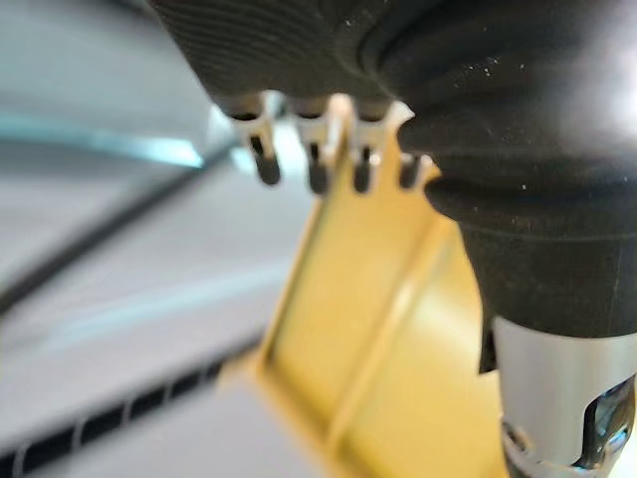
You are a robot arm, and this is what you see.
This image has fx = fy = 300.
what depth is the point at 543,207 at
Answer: 0.058 m
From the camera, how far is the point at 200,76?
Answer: 0.101 m
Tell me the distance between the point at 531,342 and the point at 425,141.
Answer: 0.055 m
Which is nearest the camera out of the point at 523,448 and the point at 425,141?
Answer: the point at 425,141
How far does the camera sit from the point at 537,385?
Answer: 0.079 m
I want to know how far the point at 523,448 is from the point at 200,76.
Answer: 0.157 m
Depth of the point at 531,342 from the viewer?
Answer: 0.073 m
